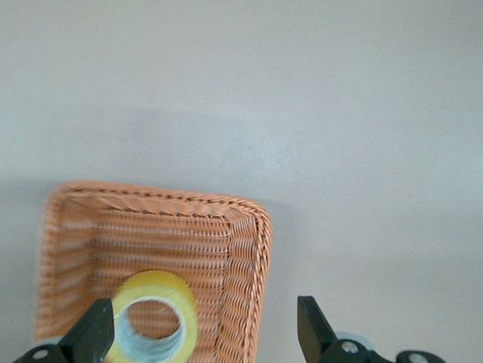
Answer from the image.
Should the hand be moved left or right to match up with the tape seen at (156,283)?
The tape seen at (156,283)? left.
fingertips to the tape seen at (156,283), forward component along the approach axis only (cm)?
Looks like 19.0 cm.
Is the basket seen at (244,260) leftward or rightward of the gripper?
right
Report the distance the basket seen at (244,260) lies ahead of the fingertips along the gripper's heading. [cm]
Something like 20.7 cm.
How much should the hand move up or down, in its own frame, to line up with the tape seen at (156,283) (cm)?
In the end effector's frame, the vertical correction needed to align with the tape seen at (156,283) is 7.3 cm down.
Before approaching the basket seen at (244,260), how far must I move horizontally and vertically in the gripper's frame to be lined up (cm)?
The gripper should go 3.5 cm to the right and 5.1 cm down.
